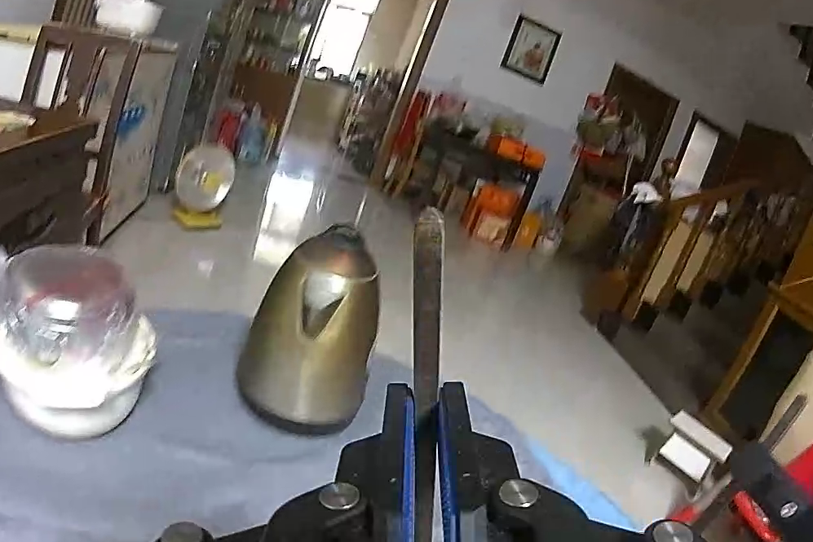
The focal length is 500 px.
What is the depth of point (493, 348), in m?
2.41
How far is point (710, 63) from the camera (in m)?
4.61
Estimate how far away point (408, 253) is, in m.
3.30
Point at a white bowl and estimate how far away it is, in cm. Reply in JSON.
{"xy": [125, 12], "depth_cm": 167.8}
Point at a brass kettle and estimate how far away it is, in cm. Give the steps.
Location: (302, 369)
Edges: (290, 428), (333, 226)
Apparent size = √((333 - 290)² + (428 - 226)²) = 207 px
True size ≈ 23.3 cm
Distance from the camera = focal length × true size / apparent size = 500 × 23.3 / 207 = 56.3 cm
